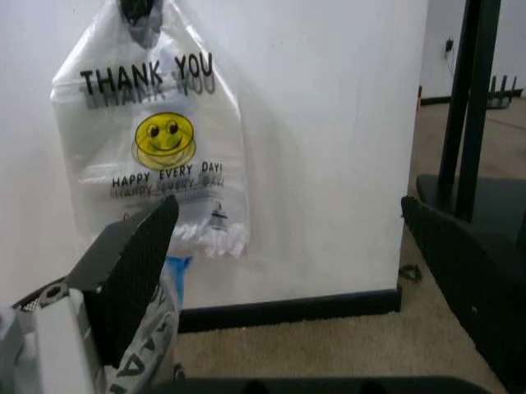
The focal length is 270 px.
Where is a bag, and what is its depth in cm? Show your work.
Location: (145, 104)
Endpoints: (61, 137), (240, 122)
Span in pixels = sqrt((240 - 61)^2 + (137 - 122)^2) = 180 px
Actual span ≈ 30.8 cm
Distance = focal length * actual span / span in pixels = 270 * 30.8 / 180 = 46.2 cm
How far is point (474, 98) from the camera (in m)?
0.79
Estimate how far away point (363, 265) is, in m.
0.62
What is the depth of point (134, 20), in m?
0.45
